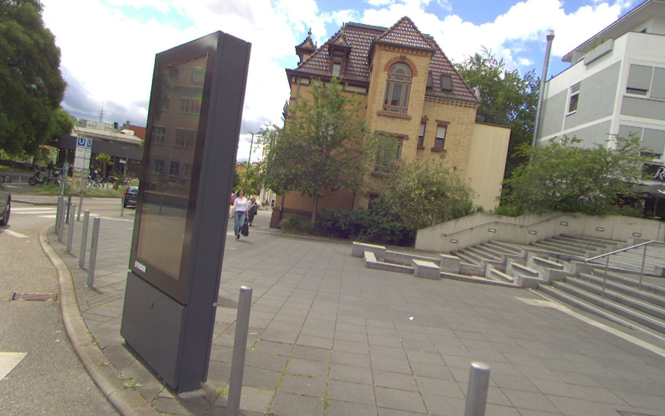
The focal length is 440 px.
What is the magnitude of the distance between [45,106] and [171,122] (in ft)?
72.0

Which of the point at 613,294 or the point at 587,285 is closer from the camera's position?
the point at 613,294

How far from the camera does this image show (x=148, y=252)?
10.0 m

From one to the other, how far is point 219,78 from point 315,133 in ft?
65.1

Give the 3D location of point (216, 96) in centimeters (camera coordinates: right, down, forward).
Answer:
(-82, -77, 315)

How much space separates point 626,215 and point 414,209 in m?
10.3

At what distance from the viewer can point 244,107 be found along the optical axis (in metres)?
3.28

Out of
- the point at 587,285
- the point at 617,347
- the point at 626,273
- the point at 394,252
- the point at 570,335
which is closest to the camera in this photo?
the point at 617,347

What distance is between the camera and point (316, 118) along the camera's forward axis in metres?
20.7

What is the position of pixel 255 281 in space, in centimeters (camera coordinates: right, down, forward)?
(-142, 131, 812)

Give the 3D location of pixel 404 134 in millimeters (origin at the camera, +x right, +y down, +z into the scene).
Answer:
(4027, -3917, 24928)

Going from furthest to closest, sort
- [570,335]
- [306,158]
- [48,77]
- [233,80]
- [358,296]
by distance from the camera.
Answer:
1. [48,77]
2. [306,158]
3. [358,296]
4. [570,335]
5. [233,80]

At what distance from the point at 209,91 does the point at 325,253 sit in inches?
470

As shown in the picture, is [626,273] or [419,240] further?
[419,240]

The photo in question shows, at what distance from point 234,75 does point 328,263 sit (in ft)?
30.6

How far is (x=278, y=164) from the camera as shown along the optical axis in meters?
21.0

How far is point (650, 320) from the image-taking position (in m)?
8.16

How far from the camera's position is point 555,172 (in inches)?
866

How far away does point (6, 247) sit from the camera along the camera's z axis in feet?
28.9

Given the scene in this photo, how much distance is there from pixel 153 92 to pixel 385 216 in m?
18.6

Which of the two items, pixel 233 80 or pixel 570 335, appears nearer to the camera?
pixel 233 80

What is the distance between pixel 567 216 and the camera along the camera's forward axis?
68.3ft

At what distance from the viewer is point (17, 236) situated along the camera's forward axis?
1030 cm
